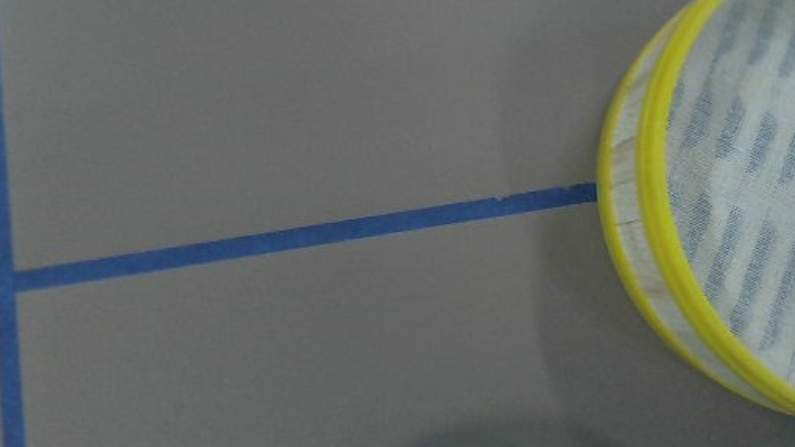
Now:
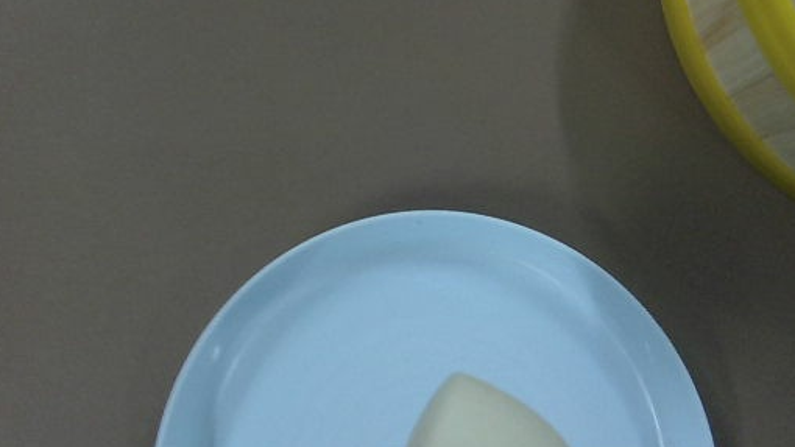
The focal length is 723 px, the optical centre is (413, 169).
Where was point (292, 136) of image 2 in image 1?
[337, 405]
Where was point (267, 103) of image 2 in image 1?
[313, 381]
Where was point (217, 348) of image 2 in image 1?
out of view
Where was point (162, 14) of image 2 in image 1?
[216, 321]
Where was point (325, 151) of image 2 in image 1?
[365, 414]
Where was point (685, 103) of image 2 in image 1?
[637, 329]
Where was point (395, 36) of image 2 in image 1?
[406, 310]
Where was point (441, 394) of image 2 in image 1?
out of view
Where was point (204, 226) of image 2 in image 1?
out of view
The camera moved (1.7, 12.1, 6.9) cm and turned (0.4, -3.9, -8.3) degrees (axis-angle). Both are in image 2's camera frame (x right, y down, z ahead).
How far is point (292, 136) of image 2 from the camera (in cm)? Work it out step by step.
Match in image 1: (337, 405)
Lens distortion: small
With the camera's turn undone = (337, 405) rotated by (-0.4, 3.9, 8.3) degrees = (353, 399)
Parallax in y = 399 - 136 = 263 px
Pixels from centre = 399 - 169 = 230 px
Depth = (focal length · move down - pixels from centre · move ahead) / parallax = (723 · 12.1 - 230 · 6.9) / 263 = (8748.3 - 1587) / 263 = 7161.3 / 263 = 27.2 cm
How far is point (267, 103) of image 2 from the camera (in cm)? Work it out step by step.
Match in image 1: (313, 381)
Lens distortion: small
With the camera's turn undone = (313, 381) rotated by (-0.4, 3.9, 8.3) degrees = (333, 372)
Parallax in y = 372 - 103 = 269 px
Pixels from centre = 372 - 169 = 203 px
Depth = (focal length · move down - pixels from centre · move ahead) / parallax = (723 · 12.1 - 203 · 6.9) / 269 = (8748.3 - 1400.7) / 269 = 7347.6 / 269 = 27.3 cm
